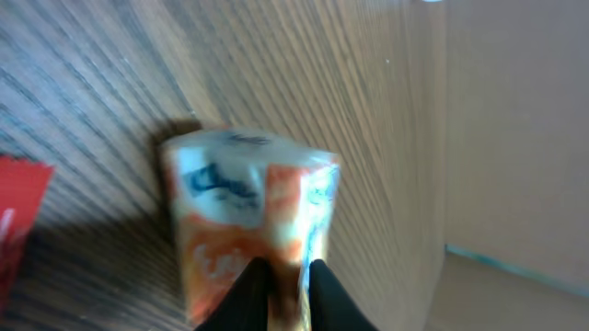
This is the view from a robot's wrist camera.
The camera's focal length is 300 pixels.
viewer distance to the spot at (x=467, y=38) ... 403 millimeters
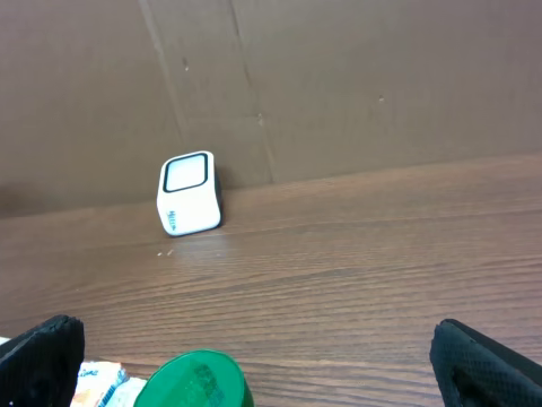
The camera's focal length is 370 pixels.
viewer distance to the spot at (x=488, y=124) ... 535 millimeters
